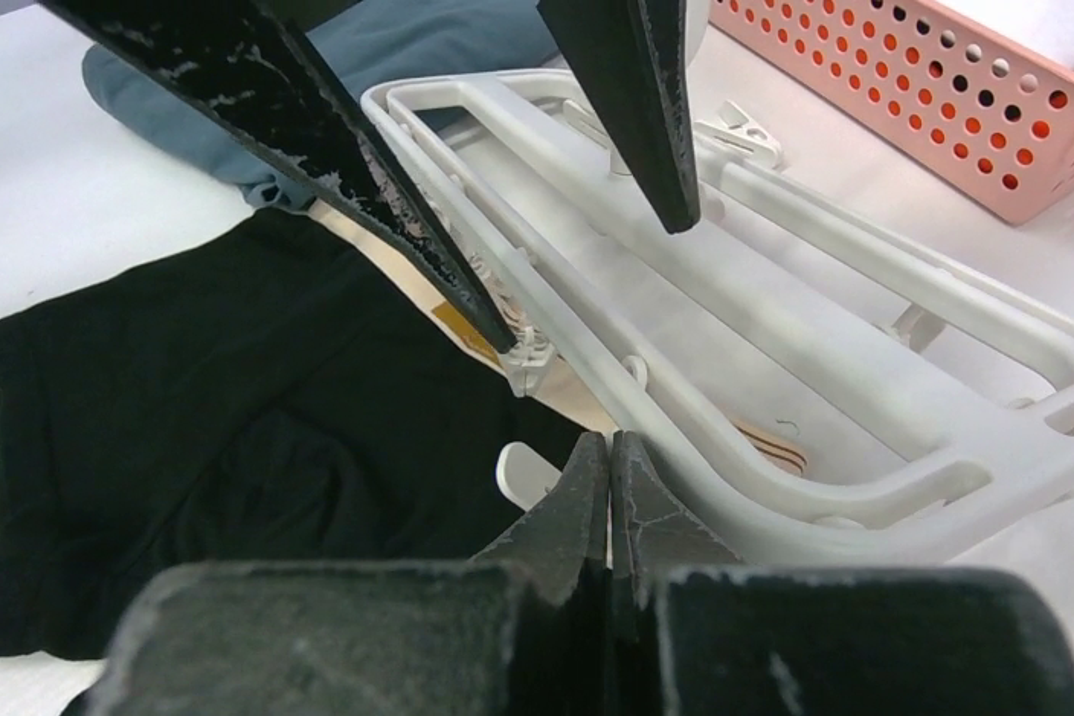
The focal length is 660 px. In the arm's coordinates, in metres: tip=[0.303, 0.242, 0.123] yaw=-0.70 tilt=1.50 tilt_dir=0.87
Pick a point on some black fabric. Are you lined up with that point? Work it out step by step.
Black fabric: pixel (249, 416)
Where the gripper would land, going straight down: (611, 586)
Offset right in the image: about -0.153 m
Offset up in the image: about 0.071 m
Image right, in the arm's axes = (cos(yaw), sin(yaw)) = (cos(-0.70), sin(-0.70)) = (0.765, -0.644)
Image up, in the arm's axes = (-sin(yaw), cos(yaw)) = (0.644, 0.765)
Move = offset right * image right + offset up * image up = -0.153 * (0.765, -0.644) + 0.071 * (0.644, 0.765) = (-0.071, 0.153) m
New position = tip + move = (0.303, 0.242) + (-0.071, 0.153) = (0.232, 0.395) m
Distance to move = sqrt((-0.071)^2 + 0.153^2) = 0.169 m
Lined up (within 0.02 m)? 0.169 >= 0.02, so no
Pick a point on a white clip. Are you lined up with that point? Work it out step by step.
White clip: pixel (734, 130)
Where the gripper would land, going straight down: (611, 586)
Offset right in the image: about 0.071 m
Offset up in the image: about 0.254 m
Image right, in the arm's axes = (cos(yaw), sin(yaw)) = (cos(-0.70), sin(-0.70)) = (0.765, -0.644)
Image up, in the arm's axes = (-sin(yaw), cos(yaw)) = (0.644, 0.765)
Move = offset right * image right + offset up * image up = 0.071 * (0.765, -0.644) + 0.254 * (0.644, 0.765) = (0.218, 0.149) m
New position = tip + move = (0.303, 0.242) + (0.218, 0.149) = (0.521, 0.391) m
Distance to move = sqrt(0.218^2 + 0.149^2) = 0.264 m
Lined up (within 0.02 m)? 0.264 >= 0.02, so no
